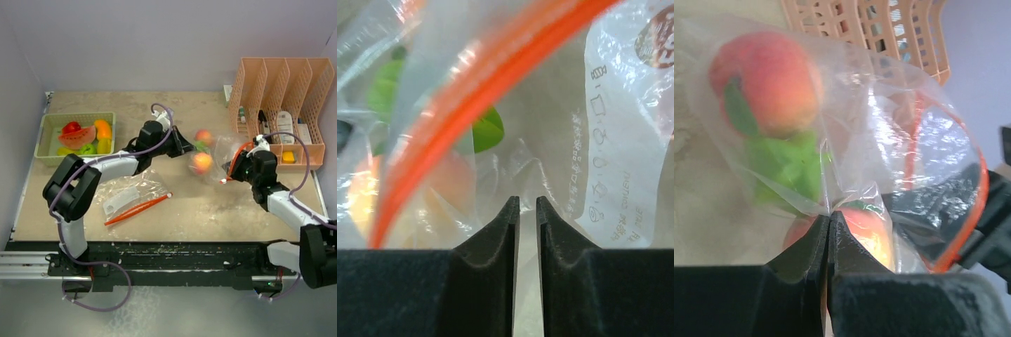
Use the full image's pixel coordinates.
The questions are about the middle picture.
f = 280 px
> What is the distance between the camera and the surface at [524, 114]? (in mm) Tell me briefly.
The z-distance from the camera to the surface at [524, 114] is 257 millimeters.
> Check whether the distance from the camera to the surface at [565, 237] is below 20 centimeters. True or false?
True.
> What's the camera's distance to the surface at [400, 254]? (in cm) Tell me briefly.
From the viewpoint of this photo, the surface at [400, 254] is 3.6 centimeters away.
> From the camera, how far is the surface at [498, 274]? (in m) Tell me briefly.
The surface at [498, 274] sits 0.062 meters from the camera.
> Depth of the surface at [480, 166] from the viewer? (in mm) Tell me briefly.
The distance between the lens and the surface at [480, 166] is 286 millimeters.
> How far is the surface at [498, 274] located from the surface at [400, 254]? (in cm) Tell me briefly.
Measured in 3D, the distance from the surface at [498, 274] to the surface at [400, 254] is 3.2 centimeters.
